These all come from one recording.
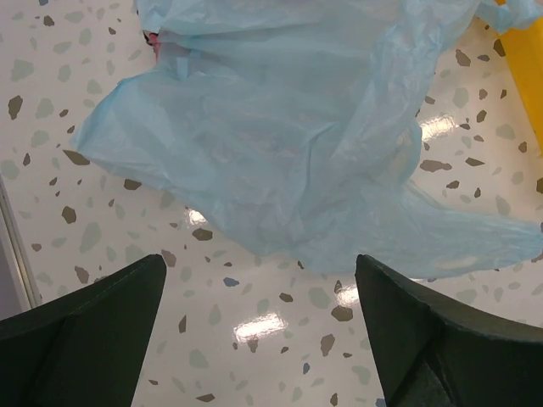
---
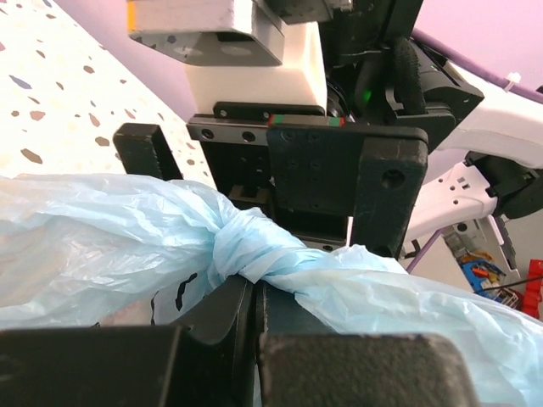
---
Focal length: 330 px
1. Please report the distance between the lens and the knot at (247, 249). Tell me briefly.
107 millimeters from the camera.
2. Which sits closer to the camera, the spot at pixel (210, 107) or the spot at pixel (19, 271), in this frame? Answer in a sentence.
That would be the spot at pixel (19, 271).
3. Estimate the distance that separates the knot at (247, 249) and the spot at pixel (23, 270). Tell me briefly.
roughly 68 millimeters
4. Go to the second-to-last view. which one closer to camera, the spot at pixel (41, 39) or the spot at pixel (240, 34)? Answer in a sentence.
The spot at pixel (240, 34) is closer to the camera.
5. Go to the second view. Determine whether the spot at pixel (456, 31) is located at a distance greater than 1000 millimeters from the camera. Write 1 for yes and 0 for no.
0
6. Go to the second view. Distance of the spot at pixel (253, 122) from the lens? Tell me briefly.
143 millimeters, roughly.
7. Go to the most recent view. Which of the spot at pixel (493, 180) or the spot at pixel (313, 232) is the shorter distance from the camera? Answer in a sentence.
It looks like the spot at pixel (313, 232) is nearer.
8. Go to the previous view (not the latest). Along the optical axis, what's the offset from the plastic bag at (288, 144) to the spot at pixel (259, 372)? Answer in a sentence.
My estimate is 83 millimeters.
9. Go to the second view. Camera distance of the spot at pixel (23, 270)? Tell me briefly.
Approximately 99 millimeters.
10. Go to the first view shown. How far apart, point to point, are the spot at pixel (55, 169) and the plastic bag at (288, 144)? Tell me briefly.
Somewhere around 266 millimeters.
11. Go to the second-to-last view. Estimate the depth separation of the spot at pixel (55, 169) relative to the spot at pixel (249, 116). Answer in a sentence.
The spot at pixel (55, 169) is 102 millimeters farther back.
